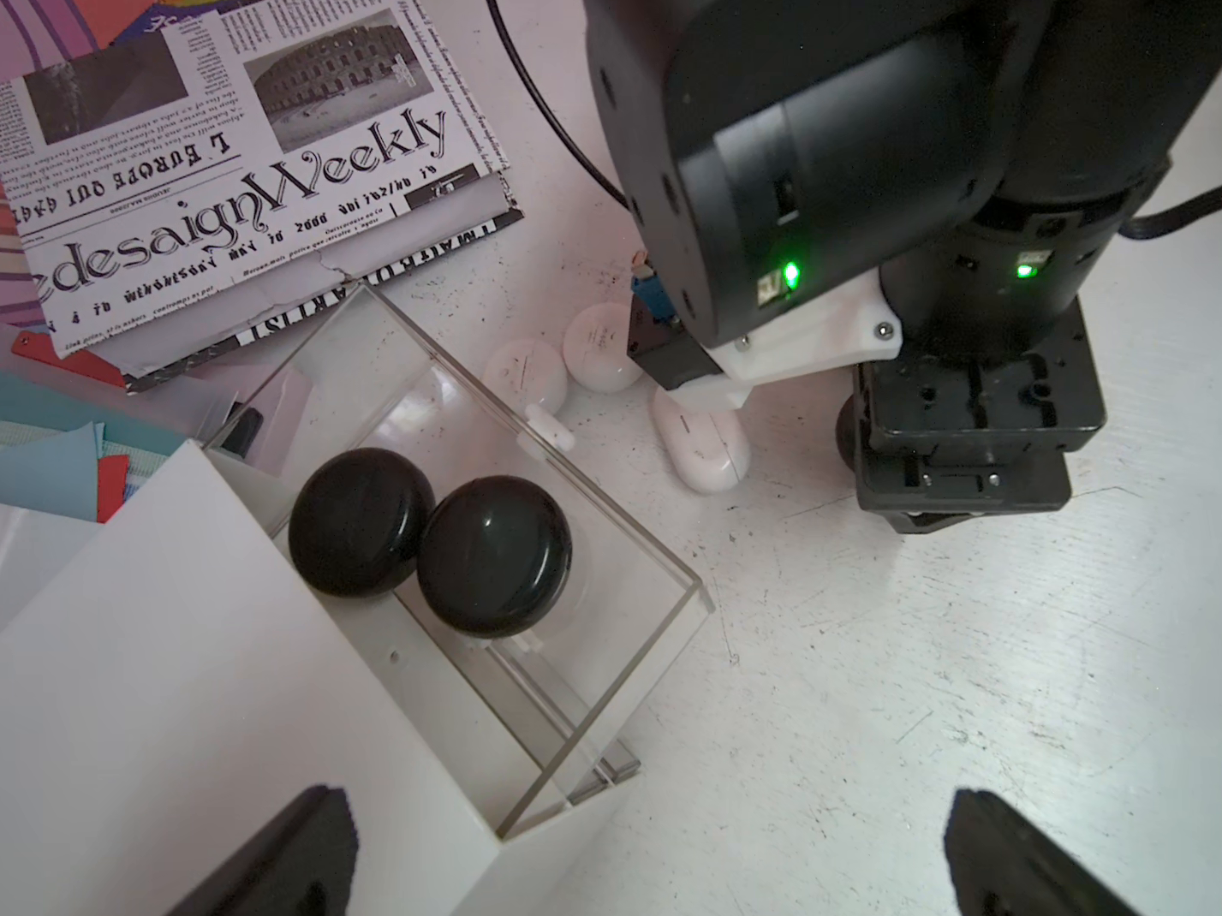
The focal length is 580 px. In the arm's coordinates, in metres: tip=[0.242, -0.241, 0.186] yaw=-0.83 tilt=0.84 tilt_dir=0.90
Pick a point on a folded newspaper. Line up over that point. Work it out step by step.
Folded newspaper: at (242, 173)
Where the gripper would land: (743, 762)
Gap right in the picture ≈ -0.266 m
Gap up in the picture ≈ 0.292 m
Picture right, in the arm's axes = (cos(yaw), sin(yaw)) = (cos(-0.83), sin(-0.83)) = (0.675, -0.738)
Picture up, in the arm's axes = (-sin(yaw), cos(yaw)) = (0.738, 0.675)
Move = gap right × picture right + gap up × picture up = -0.266 × (0.675, -0.738) + 0.292 × (0.738, 0.675) = (0.036, 0.393) m
Target = tip + move = (0.242, -0.241) + (0.036, 0.393) = (0.278, 0.152) m
Length of the move = √(0.036² + 0.393²) = 0.395 m
Lined up to begin with (within 0.02 m)? 0.395 ≥ 0.02, so no
